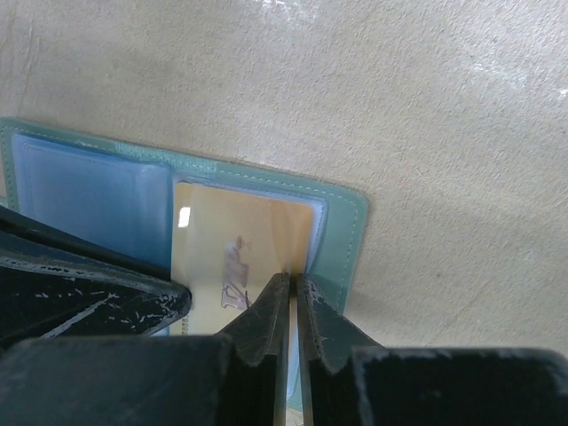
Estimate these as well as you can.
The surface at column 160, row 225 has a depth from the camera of 16.1 cm.
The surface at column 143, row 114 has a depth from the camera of 15.1 cm.
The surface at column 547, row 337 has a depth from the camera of 13.7 cm.
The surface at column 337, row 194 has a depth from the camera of 13.9 cm.
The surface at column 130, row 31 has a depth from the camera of 14.1 cm.
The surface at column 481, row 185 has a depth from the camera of 12.6 cm.
